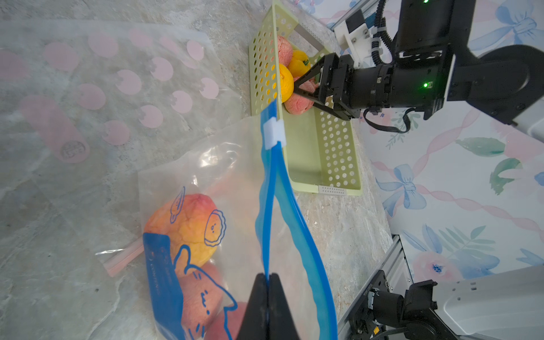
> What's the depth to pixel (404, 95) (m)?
The depth is 0.249 metres.
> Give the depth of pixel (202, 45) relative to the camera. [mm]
Approximately 287 millimetres.
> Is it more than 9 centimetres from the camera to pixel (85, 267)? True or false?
True
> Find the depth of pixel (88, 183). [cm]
It's roughly 18.0 centimetres from the lens.
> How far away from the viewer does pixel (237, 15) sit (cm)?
Close to 36.1 centimetres.
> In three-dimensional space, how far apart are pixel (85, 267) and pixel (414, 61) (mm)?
~408 millimetres
